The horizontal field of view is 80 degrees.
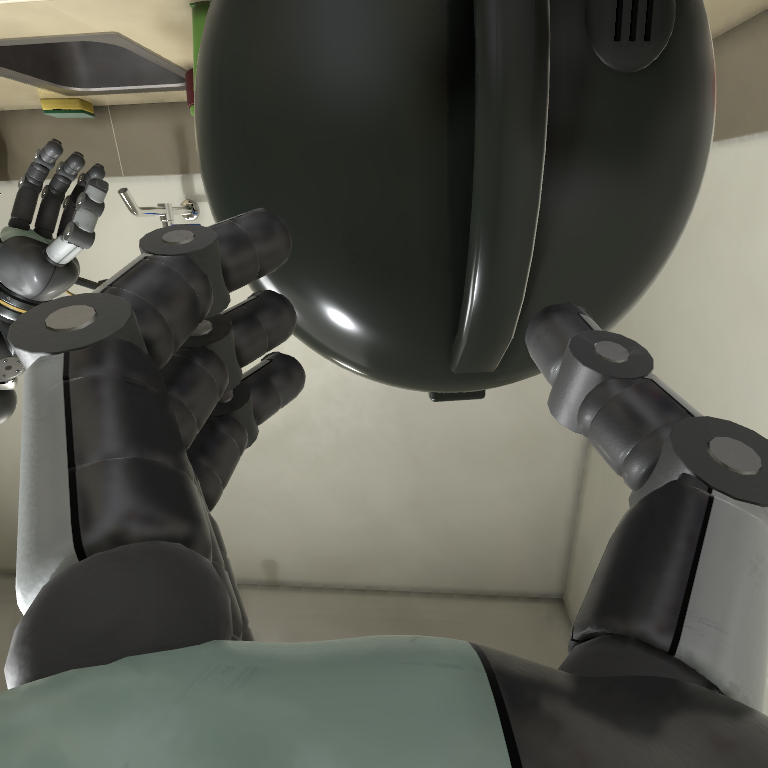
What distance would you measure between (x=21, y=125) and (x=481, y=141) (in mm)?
1573

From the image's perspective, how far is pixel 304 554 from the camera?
5.602 feet

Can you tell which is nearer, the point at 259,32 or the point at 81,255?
the point at 259,32

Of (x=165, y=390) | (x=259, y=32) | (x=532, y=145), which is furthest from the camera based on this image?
(x=259, y=32)

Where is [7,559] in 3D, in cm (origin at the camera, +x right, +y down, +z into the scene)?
(-152.6, 71.1, 184.7)

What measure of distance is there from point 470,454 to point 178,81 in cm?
126.2

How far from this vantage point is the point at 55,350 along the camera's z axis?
0.066 meters

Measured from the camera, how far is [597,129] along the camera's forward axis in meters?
0.214

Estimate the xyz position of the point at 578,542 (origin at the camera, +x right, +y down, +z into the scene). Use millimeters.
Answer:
(648, 528, 1518)

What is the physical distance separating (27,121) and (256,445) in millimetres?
1098

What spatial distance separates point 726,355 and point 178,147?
1.343 m

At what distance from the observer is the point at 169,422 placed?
0.063m

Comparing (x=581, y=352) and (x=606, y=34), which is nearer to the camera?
(x=581, y=352)

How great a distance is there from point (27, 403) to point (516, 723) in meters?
0.067

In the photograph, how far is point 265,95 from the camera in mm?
205

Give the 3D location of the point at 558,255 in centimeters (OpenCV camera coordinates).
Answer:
(8.7, -6.4, 22.8)

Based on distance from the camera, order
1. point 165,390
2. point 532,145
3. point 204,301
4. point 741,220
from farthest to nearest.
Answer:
point 741,220 > point 532,145 > point 204,301 > point 165,390

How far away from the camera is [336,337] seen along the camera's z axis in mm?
243

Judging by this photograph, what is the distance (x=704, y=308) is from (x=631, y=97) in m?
0.790

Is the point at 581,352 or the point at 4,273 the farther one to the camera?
the point at 4,273

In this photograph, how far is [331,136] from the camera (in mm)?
206

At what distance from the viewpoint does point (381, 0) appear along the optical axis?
0.195 metres

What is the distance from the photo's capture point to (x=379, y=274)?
0.735 feet
